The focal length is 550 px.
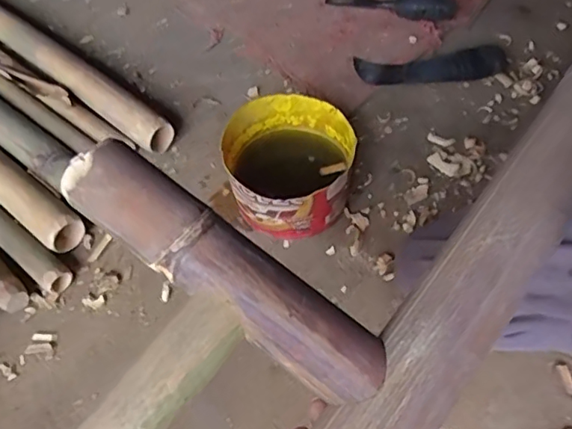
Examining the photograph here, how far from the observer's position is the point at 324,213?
2.069 ft

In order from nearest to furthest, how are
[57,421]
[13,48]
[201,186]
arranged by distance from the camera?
[57,421] < [201,186] < [13,48]

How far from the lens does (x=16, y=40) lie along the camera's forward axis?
0.834 m

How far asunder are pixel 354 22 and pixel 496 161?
30.2 centimetres

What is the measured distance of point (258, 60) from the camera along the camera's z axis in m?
0.807

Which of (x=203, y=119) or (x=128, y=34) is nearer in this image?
(x=203, y=119)

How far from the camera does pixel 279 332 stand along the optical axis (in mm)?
340

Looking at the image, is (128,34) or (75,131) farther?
(128,34)

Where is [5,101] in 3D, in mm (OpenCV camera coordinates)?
(-384, -155, 753)

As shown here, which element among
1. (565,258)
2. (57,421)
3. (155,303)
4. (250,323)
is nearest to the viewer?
(250,323)

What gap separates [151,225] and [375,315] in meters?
0.341

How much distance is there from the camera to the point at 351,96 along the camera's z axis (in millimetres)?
754

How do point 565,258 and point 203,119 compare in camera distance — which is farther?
point 203,119

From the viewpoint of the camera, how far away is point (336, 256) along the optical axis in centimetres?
65.1

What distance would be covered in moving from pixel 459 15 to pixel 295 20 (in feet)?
0.791

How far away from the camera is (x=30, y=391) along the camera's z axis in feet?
1.956

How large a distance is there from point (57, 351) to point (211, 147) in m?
0.315

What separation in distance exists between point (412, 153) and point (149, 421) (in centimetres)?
50.3

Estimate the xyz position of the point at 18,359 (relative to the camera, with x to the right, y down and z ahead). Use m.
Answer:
(-0.301, 0.163, 0.618)

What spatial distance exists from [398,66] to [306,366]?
53.7cm

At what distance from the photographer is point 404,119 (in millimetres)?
739

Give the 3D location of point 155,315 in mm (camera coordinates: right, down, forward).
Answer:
(-150, 117, 633)

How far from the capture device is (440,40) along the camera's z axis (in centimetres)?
78.4
